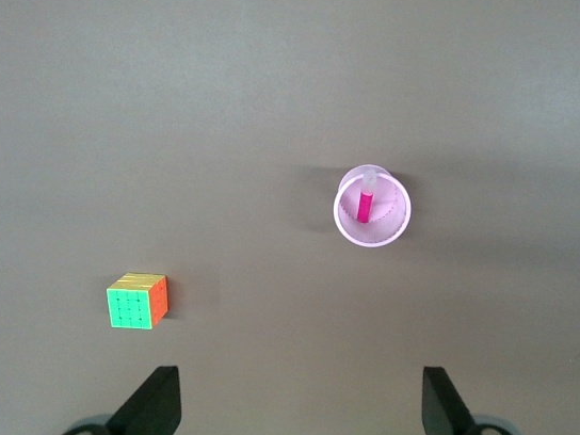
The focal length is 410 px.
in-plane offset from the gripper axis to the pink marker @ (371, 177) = Right: 6 cm; up: 10 cm
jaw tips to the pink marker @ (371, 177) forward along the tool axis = 30 cm
